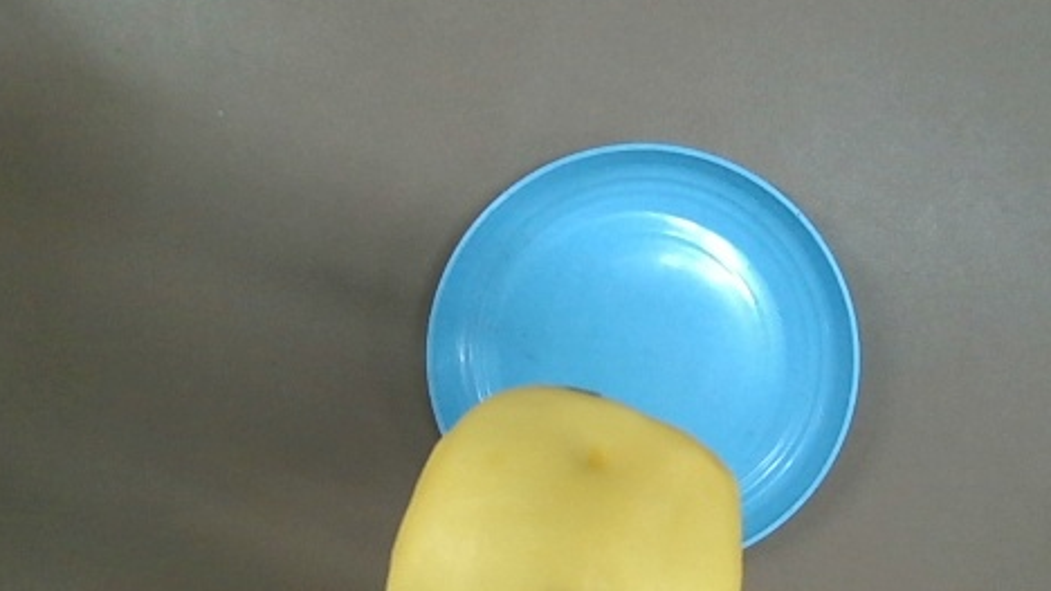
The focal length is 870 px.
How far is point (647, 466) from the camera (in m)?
0.134
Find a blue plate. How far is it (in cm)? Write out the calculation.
Location: (647, 275)
Edges: (458, 247), (855, 397)
Apparent size = sqrt((855 - 458)**2 + (397 - 247)**2) = 424 px
True size ~ 18.5 cm
Distance from the camera = focal length * true size / apparent size = 870 * 18.5 / 424 = 38.0 cm
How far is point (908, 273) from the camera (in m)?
0.386
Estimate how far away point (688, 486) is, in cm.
13.5
